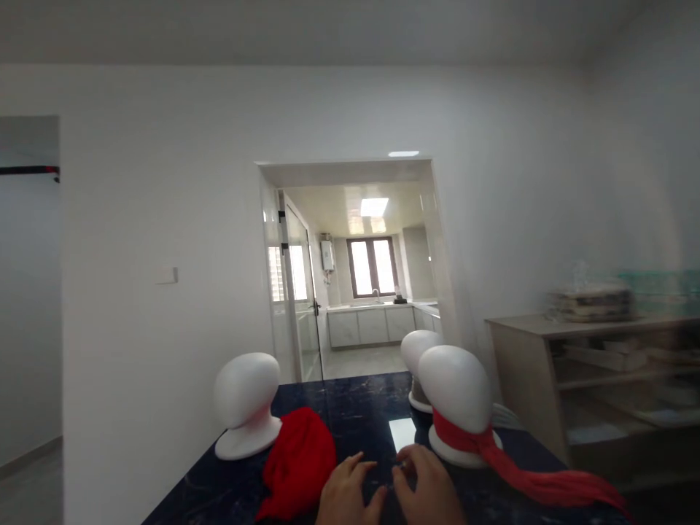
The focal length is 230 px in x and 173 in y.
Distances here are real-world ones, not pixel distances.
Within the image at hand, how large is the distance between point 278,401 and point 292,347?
15.12 inches

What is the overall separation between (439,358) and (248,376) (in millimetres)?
514

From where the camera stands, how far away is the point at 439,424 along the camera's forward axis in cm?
50.3

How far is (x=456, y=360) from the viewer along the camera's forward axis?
1.686ft

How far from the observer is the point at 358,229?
4.10 meters

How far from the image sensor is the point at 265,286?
1044mm

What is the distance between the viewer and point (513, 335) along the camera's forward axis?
33.95 inches

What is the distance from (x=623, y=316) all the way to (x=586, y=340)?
0.950 ft

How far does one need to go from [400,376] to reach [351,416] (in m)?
0.34

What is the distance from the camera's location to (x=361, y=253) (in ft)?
15.31

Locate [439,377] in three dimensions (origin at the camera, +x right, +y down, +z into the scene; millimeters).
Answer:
(207, 350, 497)

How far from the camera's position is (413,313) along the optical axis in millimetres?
3808

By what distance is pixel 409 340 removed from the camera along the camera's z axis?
74.1cm

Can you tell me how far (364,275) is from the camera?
491.3cm

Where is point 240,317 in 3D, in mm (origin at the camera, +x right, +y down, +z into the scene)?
(-460, 313, 1016)

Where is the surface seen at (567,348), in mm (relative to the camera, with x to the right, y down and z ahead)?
(975, 510, 915)

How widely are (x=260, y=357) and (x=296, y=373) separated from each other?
75.3 centimetres
